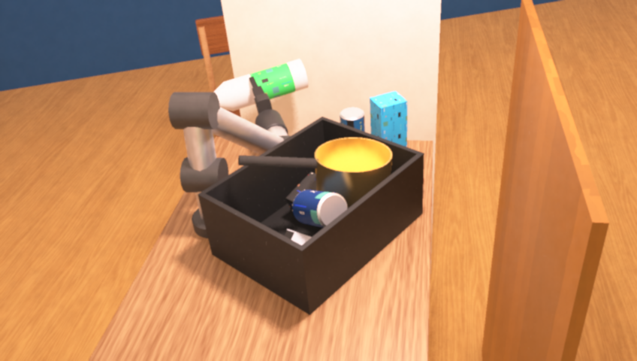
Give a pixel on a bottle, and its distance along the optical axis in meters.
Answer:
(268, 82), 1.767 meters

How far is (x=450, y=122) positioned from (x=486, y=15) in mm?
1722

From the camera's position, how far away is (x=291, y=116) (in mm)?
2068

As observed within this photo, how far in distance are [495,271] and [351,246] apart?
2.491 ft

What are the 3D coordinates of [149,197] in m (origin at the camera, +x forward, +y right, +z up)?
(3.134, -0.865, -0.086)

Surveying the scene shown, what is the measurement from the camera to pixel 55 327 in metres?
2.444

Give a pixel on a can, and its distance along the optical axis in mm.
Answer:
(318, 207), 1235 mm

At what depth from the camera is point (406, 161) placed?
138.9 centimetres

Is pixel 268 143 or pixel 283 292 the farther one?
pixel 268 143

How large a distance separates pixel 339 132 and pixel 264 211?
0.265 m

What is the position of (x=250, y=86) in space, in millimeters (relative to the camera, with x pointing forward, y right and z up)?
(1760, -195, 270)

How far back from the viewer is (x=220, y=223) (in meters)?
1.288

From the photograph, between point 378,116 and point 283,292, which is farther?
point 378,116

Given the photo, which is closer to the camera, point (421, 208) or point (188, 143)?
point (188, 143)

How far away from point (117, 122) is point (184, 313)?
282.5cm

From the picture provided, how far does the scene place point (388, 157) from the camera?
4.487ft

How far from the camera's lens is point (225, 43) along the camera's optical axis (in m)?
2.833

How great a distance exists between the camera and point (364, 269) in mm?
1312

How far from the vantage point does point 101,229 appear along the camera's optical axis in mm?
2948
